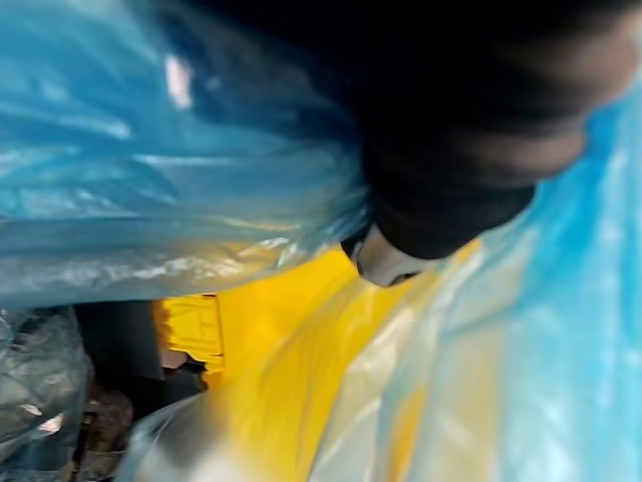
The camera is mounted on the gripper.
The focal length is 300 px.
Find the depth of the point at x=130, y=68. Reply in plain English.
8.0 cm.
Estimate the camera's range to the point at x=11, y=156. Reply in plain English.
That's 9.0 cm.
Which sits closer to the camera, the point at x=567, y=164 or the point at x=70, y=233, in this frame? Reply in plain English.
The point at x=567, y=164 is closer to the camera.
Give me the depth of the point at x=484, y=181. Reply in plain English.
Looks like 7.9 cm.
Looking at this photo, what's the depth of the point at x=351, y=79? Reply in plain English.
Looks like 7.6 cm.
